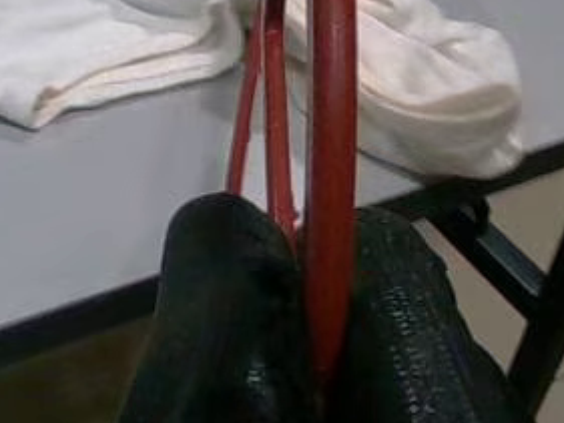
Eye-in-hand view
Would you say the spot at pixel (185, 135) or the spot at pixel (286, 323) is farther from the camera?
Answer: The spot at pixel (185, 135).
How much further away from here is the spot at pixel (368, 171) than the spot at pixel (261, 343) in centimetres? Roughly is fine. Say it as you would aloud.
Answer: Twenty centimetres.
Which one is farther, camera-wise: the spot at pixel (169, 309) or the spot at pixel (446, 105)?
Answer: The spot at pixel (446, 105).
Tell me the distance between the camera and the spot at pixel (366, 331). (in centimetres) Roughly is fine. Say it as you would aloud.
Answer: Seven centimetres.
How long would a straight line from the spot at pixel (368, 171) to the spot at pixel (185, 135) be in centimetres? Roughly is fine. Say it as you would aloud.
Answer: Six centimetres.
